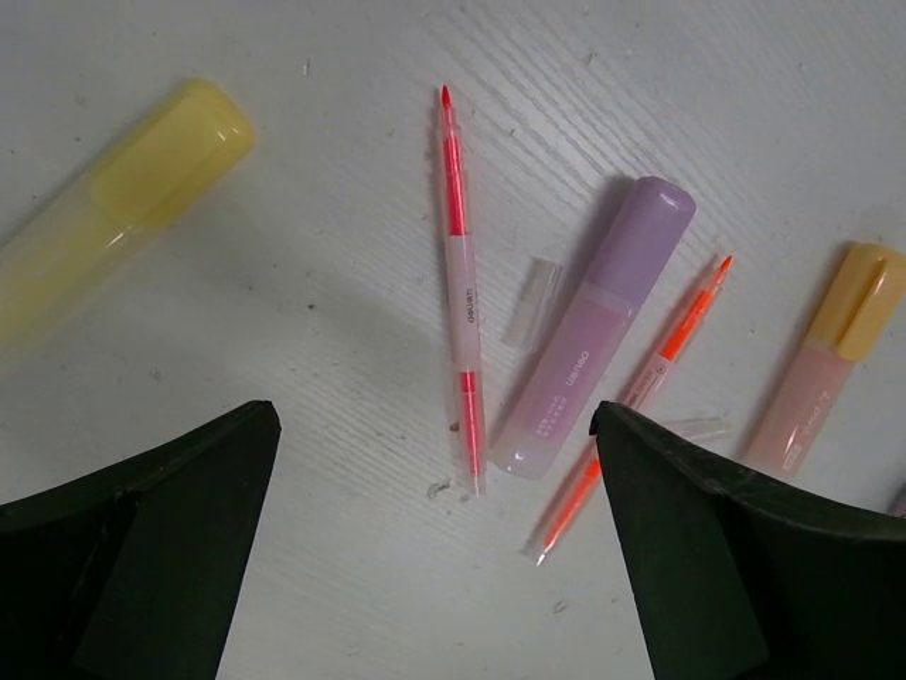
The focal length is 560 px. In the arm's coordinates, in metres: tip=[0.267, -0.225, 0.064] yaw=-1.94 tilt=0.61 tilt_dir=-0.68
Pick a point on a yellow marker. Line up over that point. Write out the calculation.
Yellow marker: at (113, 199)
Where the gripper would land: (410, 349)
Error right in the image ≈ -0.082 m
Error up in the image ≈ 0.055 m
Image right, in the arm's axes = (cos(yaw), sin(yaw)) = (cos(-1.94), sin(-1.94)) = (-0.361, -0.933)
Image up, in the arm's axes = (-sin(yaw), cos(yaw)) = (0.933, -0.361)
Move = error right * image right + error up * image up = -0.082 * (-0.361, -0.933) + 0.055 * (0.933, -0.361) = (0.081, 0.057) m
Goal = tip + move = (0.267, -0.225) + (0.081, 0.057) = (0.348, -0.168) m
Length of the move = sqrt(0.081^2 + 0.057^2) = 0.099 m
Already lined up (within 0.02 m)? 0.099 >= 0.02, so no
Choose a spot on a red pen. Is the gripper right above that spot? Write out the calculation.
Red pen: at (456, 284)
Where the gripper would land: (410, 349)
Error right in the image ≈ 0.017 m
Error up in the image ≈ 0.023 m
Image right, in the arm's axes = (cos(yaw), sin(yaw)) = (cos(-1.94), sin(-1.94)) = (-0.361, -0.933)
Image up, in the arm's axes = (-sin(yaw), cos(yaw)) = (0.933, -0.361)
Move = error right * image right + error up * image up = 0.017 * (-0.361, -0.933) + 0.023 * (0.933, -0.361) = (0.015, -0.024) m
Goal = tip + move = (0.267, -0.225) + (0.015, -0.024) = (0.282, -0.249) m
Length of the move = sqrt(0.015^2 + (-0.024)^2) = 0.028 m
Lined up (within 0.02 m)? 0.028 >= 0.02, so no
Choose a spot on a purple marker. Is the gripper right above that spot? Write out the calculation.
Purple marker: at (595, 347)
Where the gripper would land: (410, 349)
Error right in the image ≈ 0.064 m
Error up in the image ≈ 0.000 m
Image right, in the arm's axes = (cos(yaw), sin(yaw)) = (cos(-1.94), sin(-1.94)) = (-0.361, -0.933)
Image up, in the arm's axes = (-sin(yaw), cos(yaw)) = (0.933, -0.361)
Move = error right * image right + error up * image up = 0.064 * (-0.361, -0.933) + 0.000 * (0.933, -0.361) = (-0.023, -0.060) m
Goal = tip + move = (0.267, -0.225) + (-0.023, -0.060) = (0.244, -0.285) m
Length of the move = sqrt((-0.023)^2 + (-0.060)^2) = 0.064 m
Lined up (within 0.02 m)? 0.064 >= 0.02, so no
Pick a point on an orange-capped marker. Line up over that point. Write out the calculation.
Orange-capped marker: at (828, 354)
Where the gripper would land: (410, 349)
Error right in the image ≈ 0.167 m
Error up in the image ≈ -0.010 m
Image right, in the arm's axes = (cos(yaw), sin(yaw)) = (cos(-1.94), sin(-1.94)) = (-0.361, -0.933)
Image up, in the arm's axes = (-sin(yaw), cos(yaw)) = (0.933, -0.361)
Move = error right * image right + error up * image up = 0.167 * (-0.361, -0.933) + (-0.010) * (0.933, -0.361) = (-0.070, -0.152) m
Goal = tip + move = (0.267, -0.225) + (-0.070, -0.152) = (0.197, -0.377) m
Length of the move = sqrt((-0.070)^2 + (-0.152)^2) = 0.167 m
Already lined up (within 0.02 m)? 0.167 >= 0.02, so no
